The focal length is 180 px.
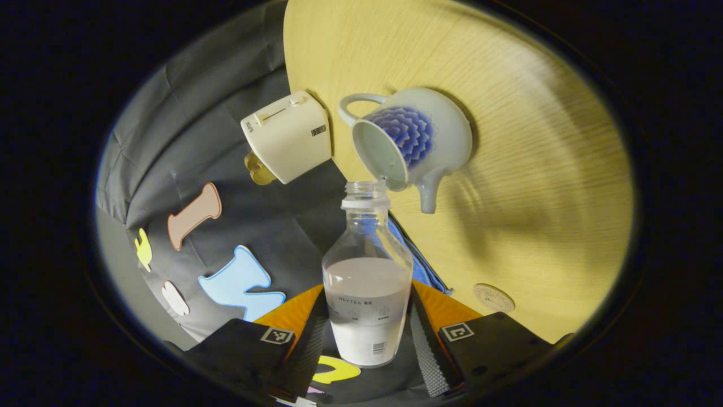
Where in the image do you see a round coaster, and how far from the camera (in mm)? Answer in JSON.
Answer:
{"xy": [493, 298], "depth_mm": 212}

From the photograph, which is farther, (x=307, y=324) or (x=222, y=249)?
(x=222, y=249)

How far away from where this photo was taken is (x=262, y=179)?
0.44 metres

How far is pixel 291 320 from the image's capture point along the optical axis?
0.243ft

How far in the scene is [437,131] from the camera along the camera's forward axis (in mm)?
98

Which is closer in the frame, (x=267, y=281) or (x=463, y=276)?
(x=463, y=276)

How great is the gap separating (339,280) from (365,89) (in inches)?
9.22

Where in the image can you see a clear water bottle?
(367, 265)

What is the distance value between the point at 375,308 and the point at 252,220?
54.4 cm

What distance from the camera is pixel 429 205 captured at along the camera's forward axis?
4.59 inches

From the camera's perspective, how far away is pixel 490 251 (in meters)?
0.18

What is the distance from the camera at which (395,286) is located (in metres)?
0.09

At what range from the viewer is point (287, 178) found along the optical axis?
459 millimetres

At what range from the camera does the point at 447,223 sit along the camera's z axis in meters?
0.23

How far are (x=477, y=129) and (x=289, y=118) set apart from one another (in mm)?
316

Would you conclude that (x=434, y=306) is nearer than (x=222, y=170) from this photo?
Yes

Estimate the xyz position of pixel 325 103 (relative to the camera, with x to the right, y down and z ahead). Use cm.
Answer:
(-7.4, -23.7, 30.3)

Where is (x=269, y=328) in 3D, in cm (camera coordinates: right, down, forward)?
(-4.5, 6.8, 6.0)

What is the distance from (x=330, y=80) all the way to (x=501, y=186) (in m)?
0.30
